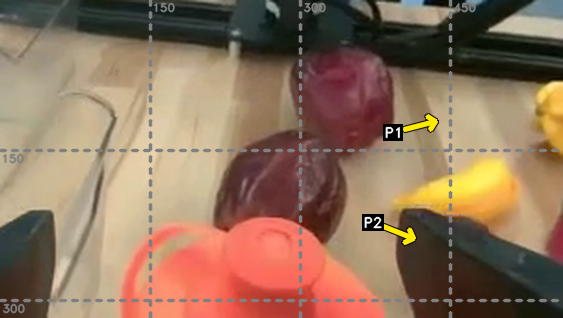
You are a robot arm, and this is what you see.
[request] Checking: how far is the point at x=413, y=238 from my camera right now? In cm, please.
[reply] 10.8 cm
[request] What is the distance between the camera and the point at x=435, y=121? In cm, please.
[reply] 54.3 cm
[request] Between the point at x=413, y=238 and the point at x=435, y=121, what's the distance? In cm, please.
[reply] 45.1 cm
